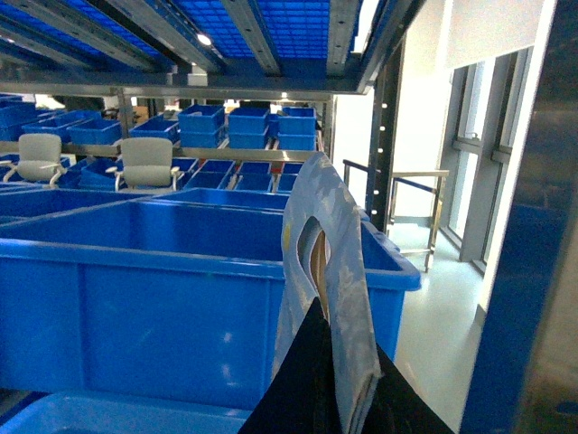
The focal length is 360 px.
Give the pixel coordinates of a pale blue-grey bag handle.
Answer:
[330, 271]

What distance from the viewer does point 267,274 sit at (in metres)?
0.34

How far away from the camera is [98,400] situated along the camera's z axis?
14.71 inches

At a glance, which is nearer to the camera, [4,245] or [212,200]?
[4,245]

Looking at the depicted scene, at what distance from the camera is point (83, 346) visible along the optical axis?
37.4 centimetres

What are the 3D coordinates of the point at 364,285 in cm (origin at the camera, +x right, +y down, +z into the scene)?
(1.4, 1.2, 7.4)

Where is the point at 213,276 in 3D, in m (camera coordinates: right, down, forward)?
(-0.080, 0.049, 0.348)

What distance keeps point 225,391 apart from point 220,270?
0.440 feet

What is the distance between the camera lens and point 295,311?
120mm

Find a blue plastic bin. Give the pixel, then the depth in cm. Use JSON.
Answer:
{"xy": [162, 298], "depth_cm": 35.8}

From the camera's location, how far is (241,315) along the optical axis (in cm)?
35.5

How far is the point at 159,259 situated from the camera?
0.34 m

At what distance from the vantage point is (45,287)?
0.36m

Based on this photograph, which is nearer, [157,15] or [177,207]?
[157,15]

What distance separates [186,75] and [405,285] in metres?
0.81

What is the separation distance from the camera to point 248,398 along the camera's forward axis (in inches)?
14.71

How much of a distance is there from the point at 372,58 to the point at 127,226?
22.41 inches

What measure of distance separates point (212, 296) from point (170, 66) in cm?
76.8

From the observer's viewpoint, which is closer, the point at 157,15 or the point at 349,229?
the point at 349,229
